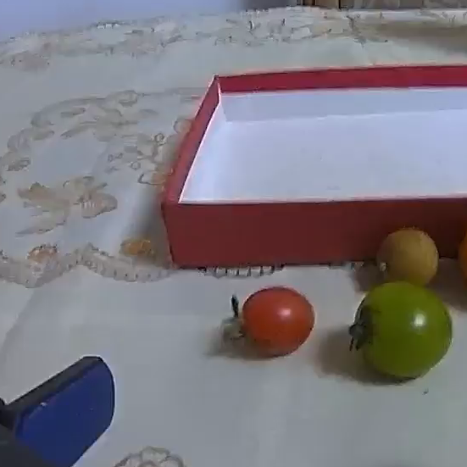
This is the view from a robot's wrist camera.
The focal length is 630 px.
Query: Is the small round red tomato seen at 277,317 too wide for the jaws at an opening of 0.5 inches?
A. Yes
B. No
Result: A.
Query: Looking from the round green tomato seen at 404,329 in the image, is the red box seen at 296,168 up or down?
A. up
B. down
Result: A.
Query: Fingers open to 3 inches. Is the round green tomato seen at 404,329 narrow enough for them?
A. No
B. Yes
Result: B.
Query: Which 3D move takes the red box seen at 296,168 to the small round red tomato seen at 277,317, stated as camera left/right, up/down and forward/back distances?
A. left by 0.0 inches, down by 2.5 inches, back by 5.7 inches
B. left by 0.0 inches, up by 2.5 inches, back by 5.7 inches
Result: A.
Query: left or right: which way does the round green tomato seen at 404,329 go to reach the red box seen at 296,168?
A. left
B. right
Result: A.
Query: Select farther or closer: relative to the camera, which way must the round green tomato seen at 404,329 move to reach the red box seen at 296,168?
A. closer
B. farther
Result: B.
